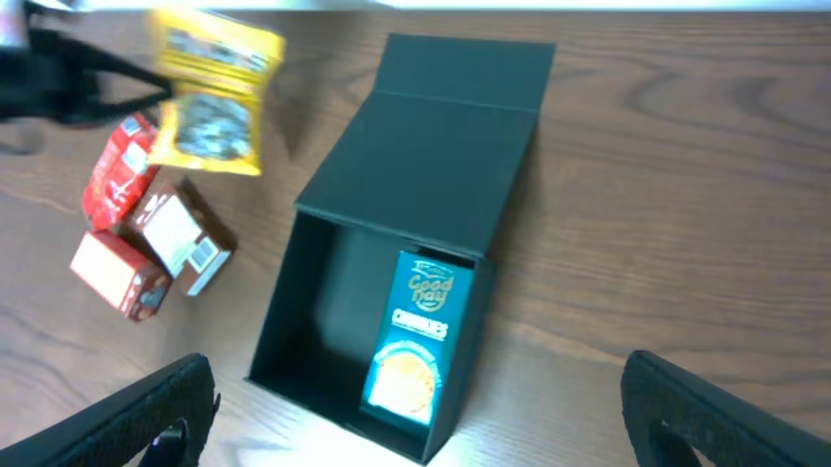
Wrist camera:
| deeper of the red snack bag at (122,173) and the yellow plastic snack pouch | red snack bag |
